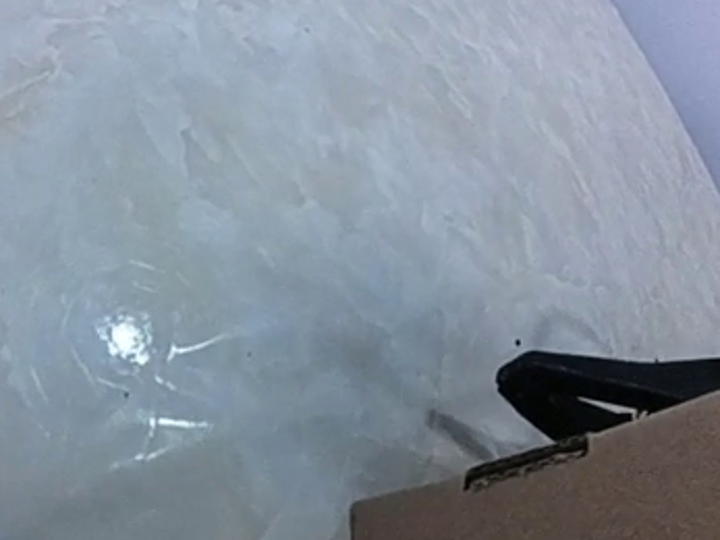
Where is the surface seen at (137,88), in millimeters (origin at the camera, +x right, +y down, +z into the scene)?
(-56, -47, 179)

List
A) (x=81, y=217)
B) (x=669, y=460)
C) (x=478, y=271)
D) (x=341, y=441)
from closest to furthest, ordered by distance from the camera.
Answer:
1. (x=669, y=460)
2. (x=81, y=217)
3. (x=341, y=441)
4. (x=478, y=271)

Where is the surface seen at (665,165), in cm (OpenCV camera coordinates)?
(21.8, -7.7, 49.2)

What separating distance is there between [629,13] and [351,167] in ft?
1.84

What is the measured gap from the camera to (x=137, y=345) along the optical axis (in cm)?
14.9

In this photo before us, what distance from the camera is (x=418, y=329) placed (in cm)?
21.5

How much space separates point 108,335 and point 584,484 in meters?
0.10

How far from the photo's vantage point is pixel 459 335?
0.23 m

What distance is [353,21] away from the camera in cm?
26.7

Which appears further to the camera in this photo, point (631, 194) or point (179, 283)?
point (631, 194)

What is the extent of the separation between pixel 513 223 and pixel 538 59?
0.493 feet

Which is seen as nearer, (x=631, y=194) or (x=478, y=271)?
(x=478, y=271)

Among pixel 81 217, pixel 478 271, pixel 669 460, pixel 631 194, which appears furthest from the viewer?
pixel 631 194

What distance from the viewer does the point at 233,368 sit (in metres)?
0.16

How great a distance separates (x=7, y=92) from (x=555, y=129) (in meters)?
0.28

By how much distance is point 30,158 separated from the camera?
0.487 feet

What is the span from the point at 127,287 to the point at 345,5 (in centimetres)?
16.3

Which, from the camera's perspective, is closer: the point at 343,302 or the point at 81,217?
the point at 81,217

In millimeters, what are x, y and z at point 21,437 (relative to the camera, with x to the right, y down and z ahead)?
(-62, 30, 122)

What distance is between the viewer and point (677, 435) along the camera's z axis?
11.5 centimetres

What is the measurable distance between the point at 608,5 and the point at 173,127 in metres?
0.53

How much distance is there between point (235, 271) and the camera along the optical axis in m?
0.18

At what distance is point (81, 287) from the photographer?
0.14 m
